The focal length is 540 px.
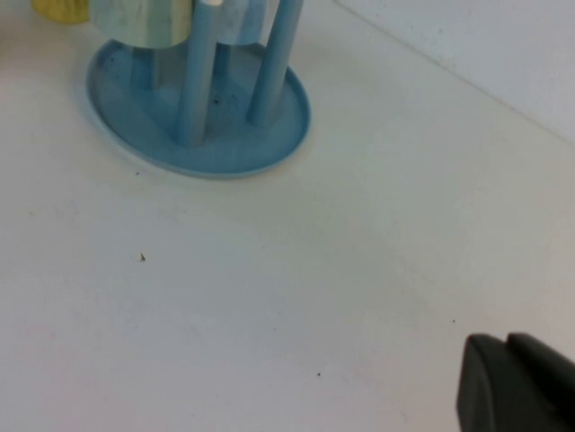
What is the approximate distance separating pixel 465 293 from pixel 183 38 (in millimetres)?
292

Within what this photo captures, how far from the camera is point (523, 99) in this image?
1.921ft

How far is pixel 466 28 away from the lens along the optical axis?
578mm

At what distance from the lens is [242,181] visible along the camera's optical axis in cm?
43.3

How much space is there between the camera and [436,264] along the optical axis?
43.3cm

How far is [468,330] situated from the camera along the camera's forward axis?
0.403 meters

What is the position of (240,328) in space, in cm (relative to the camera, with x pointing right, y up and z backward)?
(-3.0, -6.6, -35.8)

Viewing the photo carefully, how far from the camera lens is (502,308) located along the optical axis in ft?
1.390

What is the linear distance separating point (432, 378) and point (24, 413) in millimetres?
252

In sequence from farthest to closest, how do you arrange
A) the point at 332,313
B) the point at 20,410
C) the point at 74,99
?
the point at 74,99, the point at 332,313, the point at 20,410

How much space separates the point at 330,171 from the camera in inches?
18.28

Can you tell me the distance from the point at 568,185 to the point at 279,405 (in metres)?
0.372

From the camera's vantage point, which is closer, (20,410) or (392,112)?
(20,410)

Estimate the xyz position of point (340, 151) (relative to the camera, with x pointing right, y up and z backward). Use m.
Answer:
(0.049, 0.067, -0.482)

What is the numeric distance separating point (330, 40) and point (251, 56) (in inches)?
4.06

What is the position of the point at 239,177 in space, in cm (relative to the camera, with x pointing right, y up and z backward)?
(-3.7, 4.0, -43.1)

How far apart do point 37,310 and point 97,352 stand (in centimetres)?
4.5

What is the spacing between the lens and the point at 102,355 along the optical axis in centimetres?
32.6

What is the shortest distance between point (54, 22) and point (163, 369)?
13.29 inches

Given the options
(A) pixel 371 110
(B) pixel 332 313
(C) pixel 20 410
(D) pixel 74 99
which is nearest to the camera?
(C) pixel 20 410

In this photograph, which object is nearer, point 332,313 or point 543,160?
point 332,313

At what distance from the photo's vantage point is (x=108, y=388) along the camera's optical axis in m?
0.316

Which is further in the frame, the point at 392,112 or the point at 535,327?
the point at 392,112
